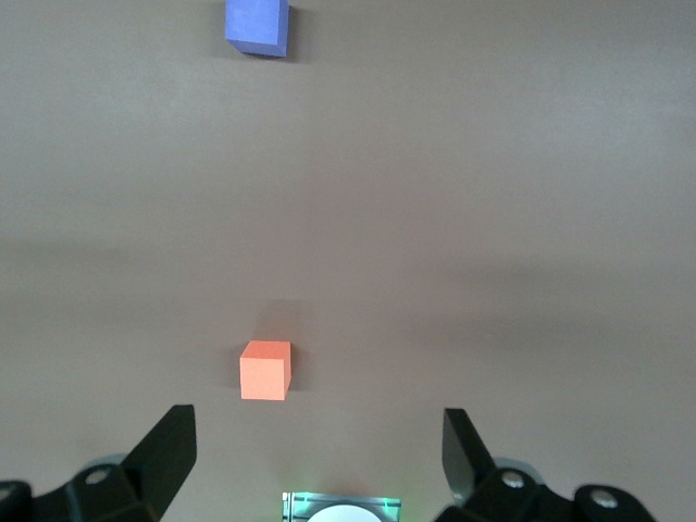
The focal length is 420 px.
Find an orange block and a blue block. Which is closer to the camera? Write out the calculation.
Orange block: at (264, 361), depth ≈ 57.5 cm
Blue block: at (255, 22), depth ≈ 46.9 cm
Compare the depths: 46.9 < 57.5
Closer to the camera: blue block
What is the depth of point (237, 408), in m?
0.655
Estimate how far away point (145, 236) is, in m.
0.589
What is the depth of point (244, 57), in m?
0.532
